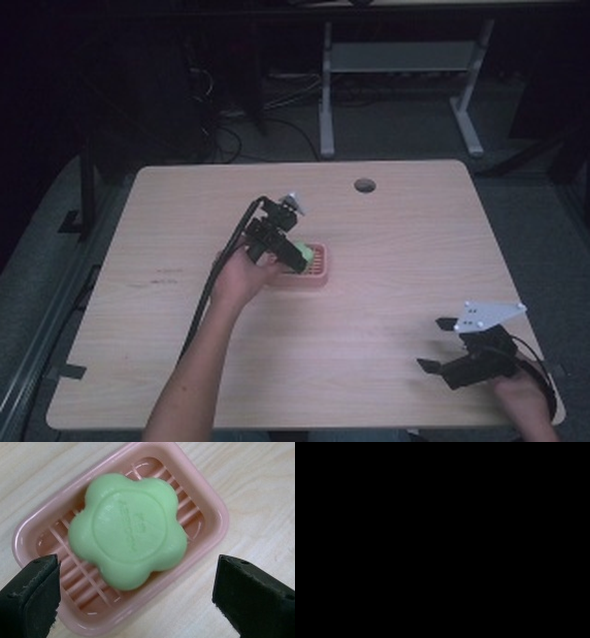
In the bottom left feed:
How wide is the green flower-shaped soap at pixel (129, 537) from the gripper's point of view?
a. 6.4 centimeters b. 3.9 centimeters c. 10.5 centimeters d. 2.3 centimeters
a
What depth would a depth sensor at the camera report for the pink ribbed soap dish at pixel (210, 508)?
a. 7.6 centimeters b. 14.2 centimeters c. 49.9 centimeters d. 26.7 centimeters
b
What distance separates the green flower-shaped soap at pixel (129, 537) from the camera?
a. 11.6 centimeters b. 7.8 centimeters
a
